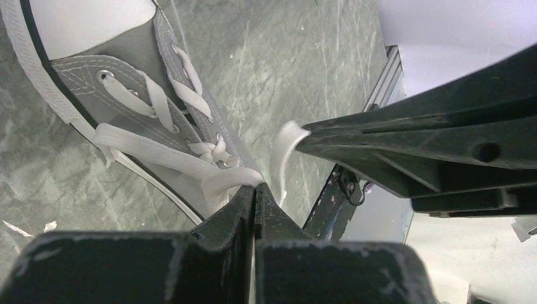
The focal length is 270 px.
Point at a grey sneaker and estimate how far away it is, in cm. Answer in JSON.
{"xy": [113, 75], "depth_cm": 15.2}
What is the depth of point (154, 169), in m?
0.198
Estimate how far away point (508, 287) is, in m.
1.648
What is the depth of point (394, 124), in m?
0.123
